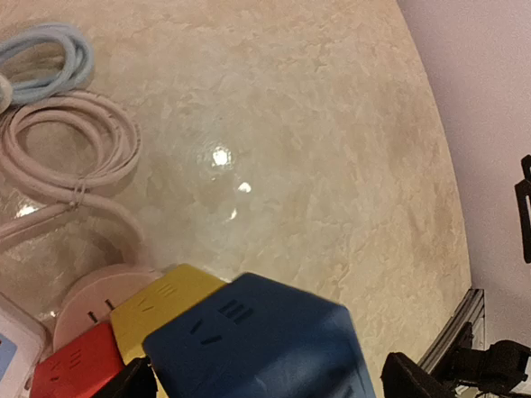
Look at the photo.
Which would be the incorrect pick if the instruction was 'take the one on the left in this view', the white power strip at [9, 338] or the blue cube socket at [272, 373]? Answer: the blue cube socket
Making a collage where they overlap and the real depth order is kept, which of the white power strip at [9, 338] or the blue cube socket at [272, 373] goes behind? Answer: the white power strip
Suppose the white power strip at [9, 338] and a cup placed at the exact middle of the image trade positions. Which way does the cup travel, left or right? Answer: left
